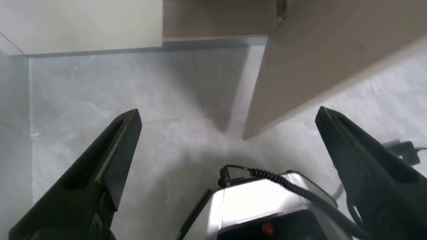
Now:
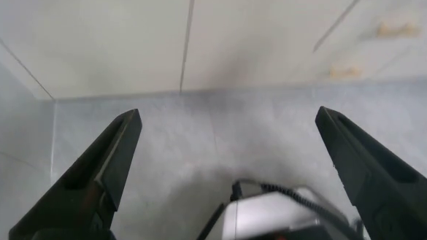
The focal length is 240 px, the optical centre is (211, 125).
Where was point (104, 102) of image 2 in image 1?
[82, 59]
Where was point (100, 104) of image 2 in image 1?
[78, 61]
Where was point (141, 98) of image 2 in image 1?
[121, 53]
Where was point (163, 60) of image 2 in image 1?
[137, 9]
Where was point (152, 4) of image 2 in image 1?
out of view
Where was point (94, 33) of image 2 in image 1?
out of view
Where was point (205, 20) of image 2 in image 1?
out of view
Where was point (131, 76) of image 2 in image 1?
[104, 29]
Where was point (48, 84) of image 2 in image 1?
[13, 36]
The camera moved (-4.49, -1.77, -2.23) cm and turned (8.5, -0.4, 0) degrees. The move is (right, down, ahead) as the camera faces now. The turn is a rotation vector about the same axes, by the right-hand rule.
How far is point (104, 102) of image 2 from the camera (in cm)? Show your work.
In image 1: (82, 59)
Lens distortion: small
Without the rotation = (82, 59) rotated by (-8.5, 0.4, 0) degrees = (88, 96)
Shift in x = 88 - 104 = -16 px
Pixels from centre = 88 - 211 = -123 px
Depth = (focal length · move right - pixels from centre · move ahead) / shift = (240 · (-4.49) - (-123) · (-2.23)) / (-16) = (-1077.6 - 274.29) / (-16) = -1351.89 / (-16) = 84.5 cm
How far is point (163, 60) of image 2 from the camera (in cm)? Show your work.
In image 1: (137, 9)
Lens distortion: small
Without the rotation = (137, 9) rotated by (-8.5, 0.4, 0) degrees = (143, 50)
Shift in x = 143 - 163 = -20 px
Pixels from centre = 143 - 211 = -68 px
Depth = (focal length · move right - pixels from centre · move ahead) / shift = (240 · (-4.49) - (-68) · (-2.23)) / (-20) = (-1077.6 - 151.64) / (-20) = -1229.24 / (-20) = 61.5 cm
